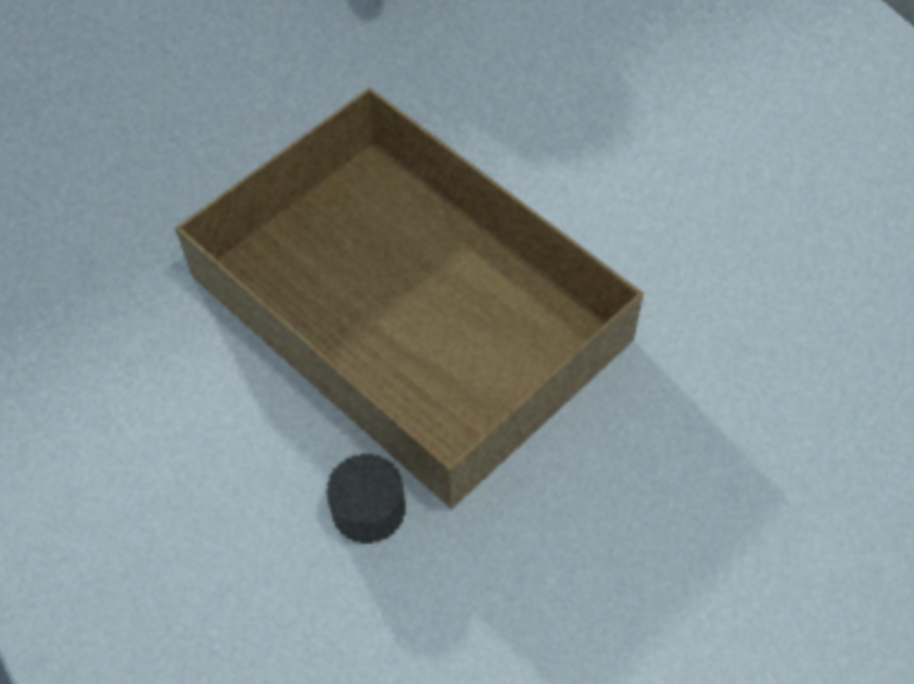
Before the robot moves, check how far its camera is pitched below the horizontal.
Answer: 57°
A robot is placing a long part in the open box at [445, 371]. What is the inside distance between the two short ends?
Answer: 19.4 cm
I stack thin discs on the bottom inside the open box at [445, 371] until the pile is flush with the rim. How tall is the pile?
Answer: 4.1 cm
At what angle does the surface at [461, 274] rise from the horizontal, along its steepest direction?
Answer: 0°
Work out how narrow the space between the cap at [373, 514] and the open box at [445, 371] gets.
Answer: 1.0 cm
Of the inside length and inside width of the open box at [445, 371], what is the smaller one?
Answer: 13.2 cm
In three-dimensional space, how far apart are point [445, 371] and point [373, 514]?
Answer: 9.8 cm
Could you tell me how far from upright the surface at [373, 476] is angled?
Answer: 90°
